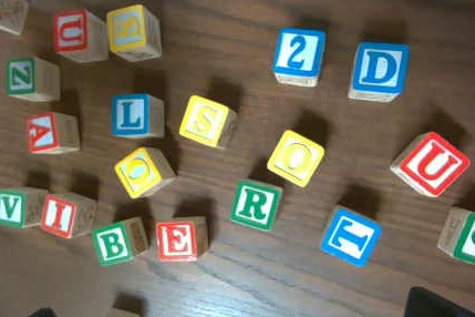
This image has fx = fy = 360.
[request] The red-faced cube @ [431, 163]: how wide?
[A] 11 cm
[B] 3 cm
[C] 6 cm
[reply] [B] 3 cm
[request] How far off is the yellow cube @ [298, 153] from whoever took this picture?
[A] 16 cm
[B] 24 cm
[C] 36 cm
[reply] [B] 24 cm
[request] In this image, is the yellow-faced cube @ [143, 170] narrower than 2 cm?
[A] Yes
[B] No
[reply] [B] No
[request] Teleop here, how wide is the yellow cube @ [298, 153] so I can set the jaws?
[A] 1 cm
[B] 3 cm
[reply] [B] 3 cm
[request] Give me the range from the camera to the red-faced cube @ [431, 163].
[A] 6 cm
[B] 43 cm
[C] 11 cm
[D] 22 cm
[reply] [D] 22 cm
